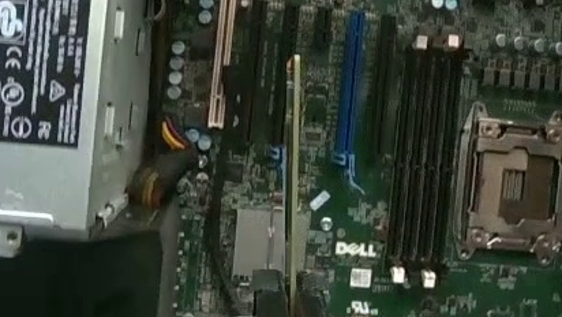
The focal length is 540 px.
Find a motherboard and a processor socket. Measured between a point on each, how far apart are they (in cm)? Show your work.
Motherboard: at (449, 93), depth ~ 34.9 cm
Processor socket: at (513, 174), depth ~ 35.2 cm
Difference across the image ~ 6.9 cm
Depth difference = 35.2 - 34.9 = 0.3 cm
Straight-line distance = sqrt(difference across the image**2 + depth difference**2) = sqrt(6.9**2 + 0.3**2) = 6.9 cm
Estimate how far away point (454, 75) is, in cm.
34.9
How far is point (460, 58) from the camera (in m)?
0.35
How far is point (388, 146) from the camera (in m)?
0.35
